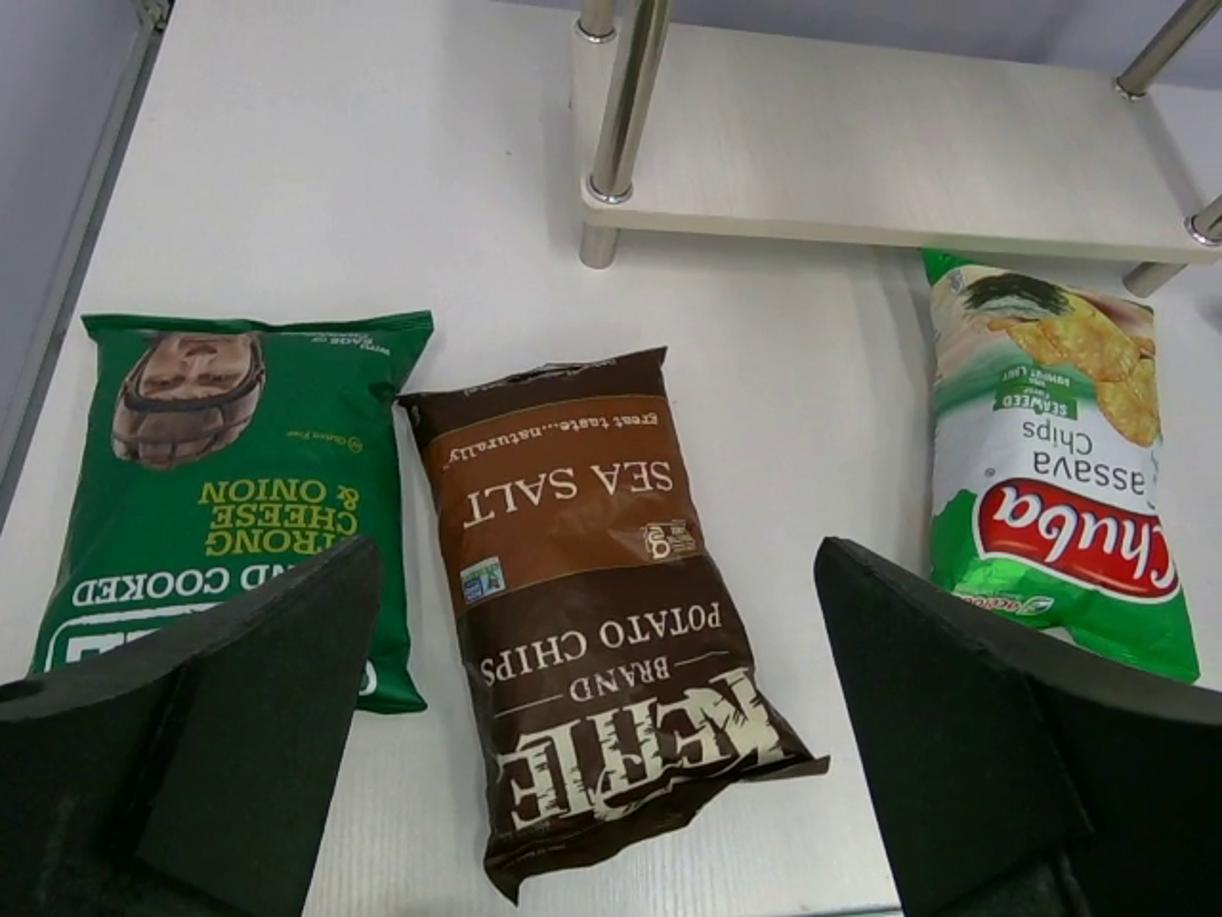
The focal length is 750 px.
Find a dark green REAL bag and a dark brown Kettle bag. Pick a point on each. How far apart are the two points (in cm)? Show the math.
Dark green REAL bag: at (220, 497), depth ≈ 34.6 cm
Dark brown Kettle bag: at (592, 593), depth ≈ 37.2 cm
Offset across the image ≈ 18.0 cm
Depth offset = 37.2 - 34.6 = 2.6 cm
Total distance = √(offset across the image² + depth offset²) = √(18.0² + 2.6²) = 18.2 cm
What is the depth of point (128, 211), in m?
0.493
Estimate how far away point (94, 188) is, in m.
0.515
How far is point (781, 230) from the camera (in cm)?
50.1
